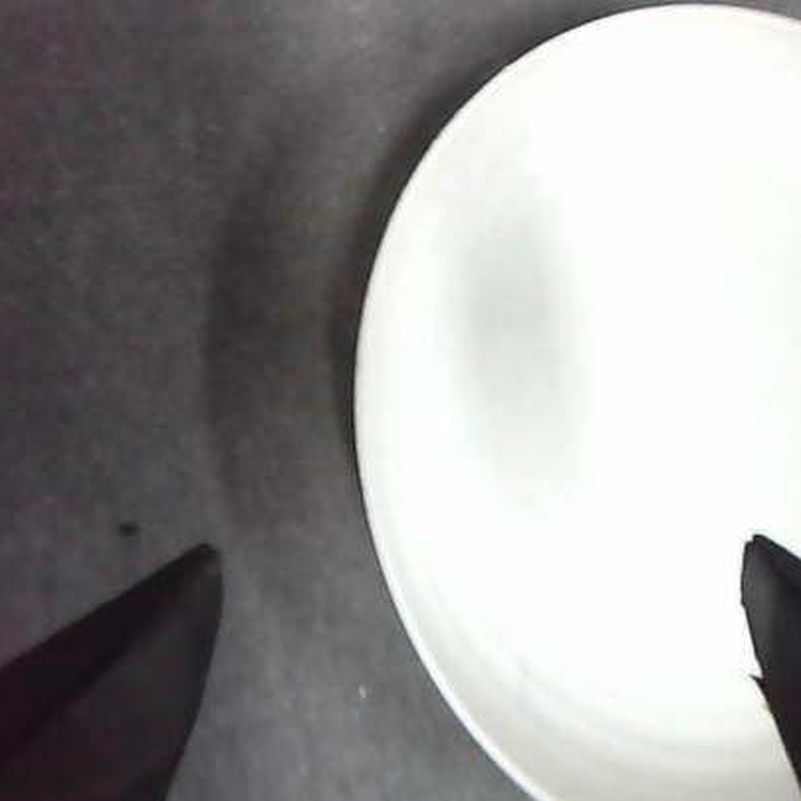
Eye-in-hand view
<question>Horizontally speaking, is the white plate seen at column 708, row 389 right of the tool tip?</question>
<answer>yes</answer>
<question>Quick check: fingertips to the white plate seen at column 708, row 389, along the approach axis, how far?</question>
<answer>115mm</answer>
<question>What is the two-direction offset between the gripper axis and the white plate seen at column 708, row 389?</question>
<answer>58mm right and 22mm down</answer>
